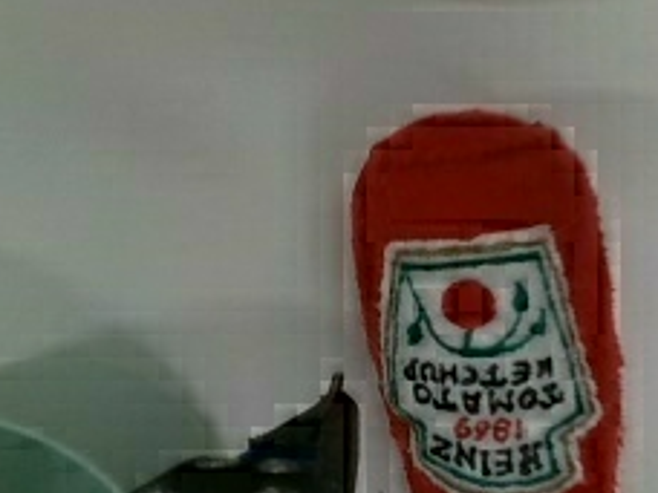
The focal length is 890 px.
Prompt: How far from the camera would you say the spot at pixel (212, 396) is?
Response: Approximately 0.257 m.

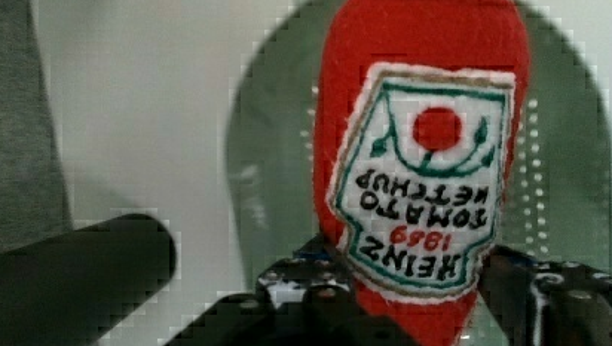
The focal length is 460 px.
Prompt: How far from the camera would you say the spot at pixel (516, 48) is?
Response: Approximately 0.121 m.

